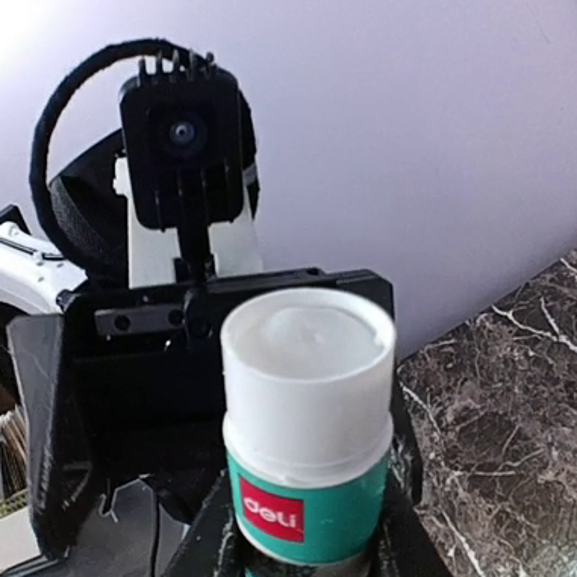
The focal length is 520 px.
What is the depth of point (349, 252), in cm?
67.3
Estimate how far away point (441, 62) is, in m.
0.622
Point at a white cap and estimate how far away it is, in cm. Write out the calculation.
Location: (309, 352)
Edges: (226, 387), (391, 387)
Apparent span = 391 - 226 = 165 px
Physical span: about 2.1 cm
Depth = focal length * physical span / apparent span = 520 * 2.1 / 165 = 6.6 cm
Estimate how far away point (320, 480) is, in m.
0.060
